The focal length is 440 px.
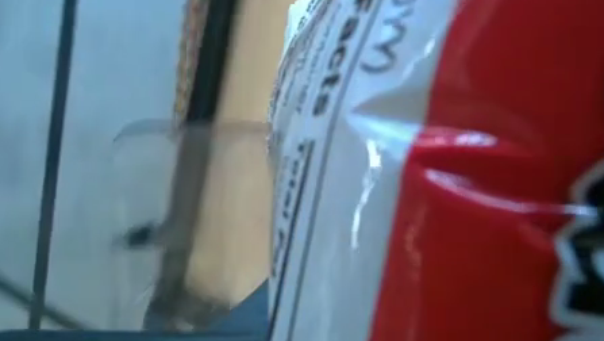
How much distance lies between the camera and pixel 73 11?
1.423 m

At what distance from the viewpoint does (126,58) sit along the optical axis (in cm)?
135.1

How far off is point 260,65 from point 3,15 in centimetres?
164.0

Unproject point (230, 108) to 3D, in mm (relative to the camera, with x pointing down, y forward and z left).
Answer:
(-51, 363, 59)

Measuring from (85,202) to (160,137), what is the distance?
4.138 feet

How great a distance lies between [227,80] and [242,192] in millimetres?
93

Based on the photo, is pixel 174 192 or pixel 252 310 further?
pixel 174 192

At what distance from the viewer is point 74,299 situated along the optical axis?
1.554 metres

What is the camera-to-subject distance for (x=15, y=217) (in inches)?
64.85

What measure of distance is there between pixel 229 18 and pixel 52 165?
1429mm

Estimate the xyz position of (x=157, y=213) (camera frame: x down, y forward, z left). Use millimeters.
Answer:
(38, 399, 130)

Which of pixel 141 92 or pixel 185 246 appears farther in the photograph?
pixel 141 92

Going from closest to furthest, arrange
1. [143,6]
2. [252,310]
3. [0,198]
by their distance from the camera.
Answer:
[252,310] < [143,6] < [0,198]

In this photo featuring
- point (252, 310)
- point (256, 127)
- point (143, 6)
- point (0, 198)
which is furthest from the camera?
point (0, 198)

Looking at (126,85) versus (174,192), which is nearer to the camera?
(174,192)

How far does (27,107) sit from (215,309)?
1505 millimetres

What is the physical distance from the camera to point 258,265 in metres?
0.367

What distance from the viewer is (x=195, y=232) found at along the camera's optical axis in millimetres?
391

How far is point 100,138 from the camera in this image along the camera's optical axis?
4.695ft

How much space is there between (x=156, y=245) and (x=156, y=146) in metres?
0.089

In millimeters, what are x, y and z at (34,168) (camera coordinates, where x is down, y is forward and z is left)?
(-8, 1578, 946)

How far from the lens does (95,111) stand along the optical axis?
1.427 metres

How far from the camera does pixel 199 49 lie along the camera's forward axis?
359 mm
